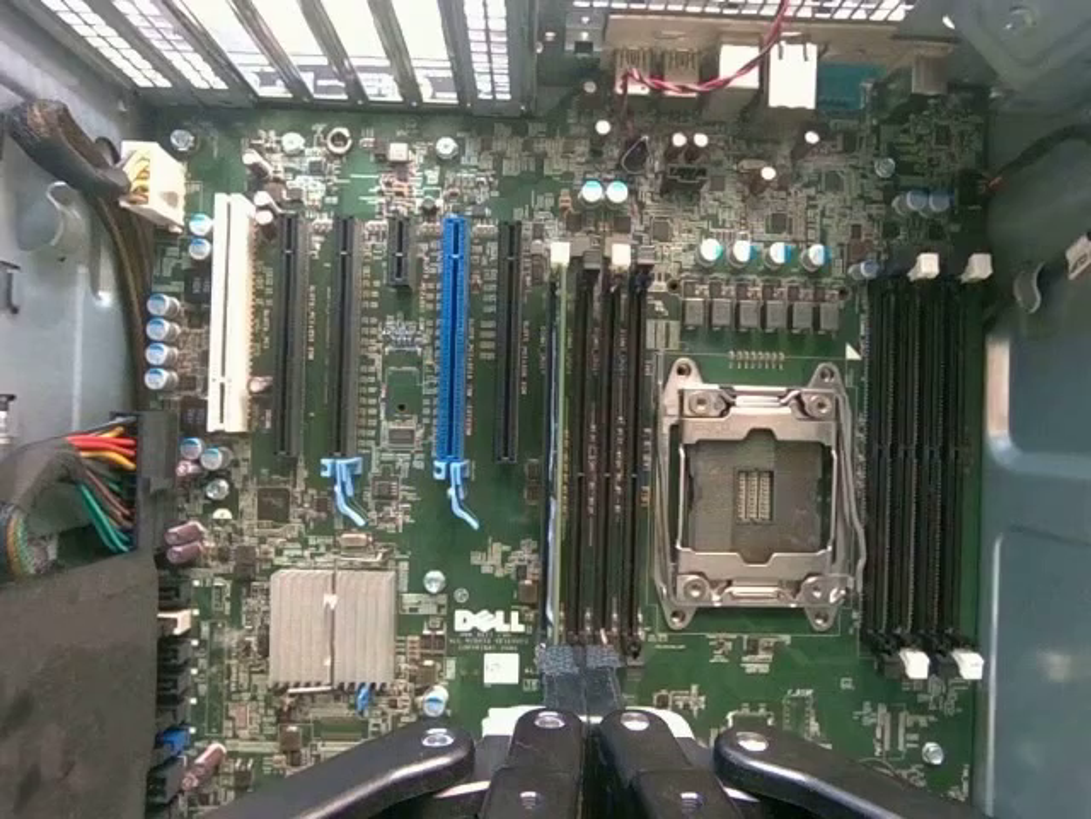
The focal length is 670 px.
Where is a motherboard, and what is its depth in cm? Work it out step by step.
Location: (554, 388)
Edge pixels: (179, 457), (977, 439)
Size in pixels = √((977 − 179)² + (457 − 439)²) = 798 px
True size ≈ 30.8 cm
Depth = focal length × true size / size in pixels = 670 × 30.8 / 798 = 25.9 cm
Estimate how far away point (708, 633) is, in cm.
26.1
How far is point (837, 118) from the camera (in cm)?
26.4
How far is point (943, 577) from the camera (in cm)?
25.9
